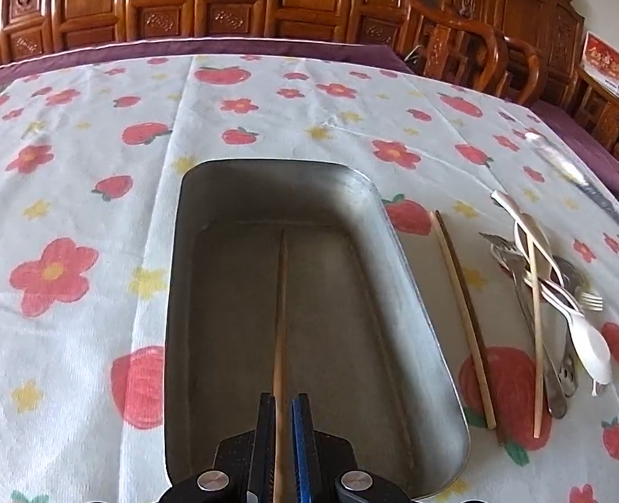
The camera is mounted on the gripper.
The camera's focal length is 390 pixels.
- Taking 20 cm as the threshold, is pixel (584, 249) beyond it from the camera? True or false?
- true
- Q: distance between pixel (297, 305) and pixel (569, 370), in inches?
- 8.5 in or so.
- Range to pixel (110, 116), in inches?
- Pixel (110, 116) sits about 15.2 in away.
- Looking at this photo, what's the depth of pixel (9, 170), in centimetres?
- Roughly 29.8 cm from the viewpoint.
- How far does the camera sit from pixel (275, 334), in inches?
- That's 8.6 in.
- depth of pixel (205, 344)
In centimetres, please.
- It's about 20.5 cm away.
